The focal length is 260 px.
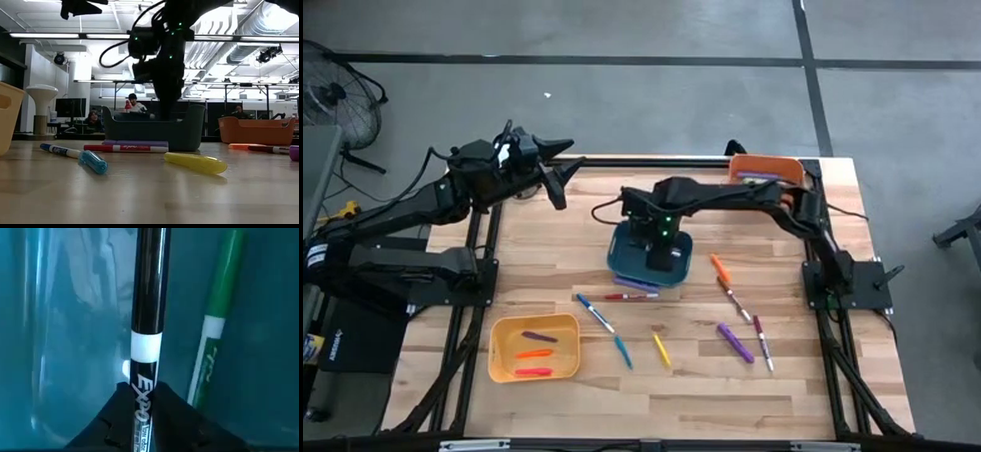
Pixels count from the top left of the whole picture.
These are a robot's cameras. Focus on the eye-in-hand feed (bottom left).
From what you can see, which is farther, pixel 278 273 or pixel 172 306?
pixel 172 306

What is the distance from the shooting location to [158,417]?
0.083 meters

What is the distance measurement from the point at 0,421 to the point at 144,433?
95 millimetres

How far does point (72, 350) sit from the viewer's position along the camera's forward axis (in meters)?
0.162

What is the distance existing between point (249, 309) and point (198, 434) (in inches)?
3.49

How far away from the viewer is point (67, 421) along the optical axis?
0.171 m

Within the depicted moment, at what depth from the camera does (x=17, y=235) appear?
0.128 meters

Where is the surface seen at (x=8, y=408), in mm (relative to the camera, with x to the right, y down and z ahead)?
(-84, 41, 145)

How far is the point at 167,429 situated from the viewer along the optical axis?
0.074 metres

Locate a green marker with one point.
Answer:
(211, 341)

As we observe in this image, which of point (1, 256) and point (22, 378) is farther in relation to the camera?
point (22, 378)

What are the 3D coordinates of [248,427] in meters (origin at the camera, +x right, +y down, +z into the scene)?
(0.046, 0.041, 0.126)

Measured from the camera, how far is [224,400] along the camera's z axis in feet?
0.483

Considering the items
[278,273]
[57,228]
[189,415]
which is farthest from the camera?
[57,228]

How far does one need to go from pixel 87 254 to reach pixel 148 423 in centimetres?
10.4

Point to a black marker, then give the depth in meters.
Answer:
(151,277), 0.084 meters

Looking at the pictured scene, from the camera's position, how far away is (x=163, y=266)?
85 millimetres

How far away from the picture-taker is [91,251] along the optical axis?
150mm

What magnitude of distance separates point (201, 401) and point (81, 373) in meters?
0.077
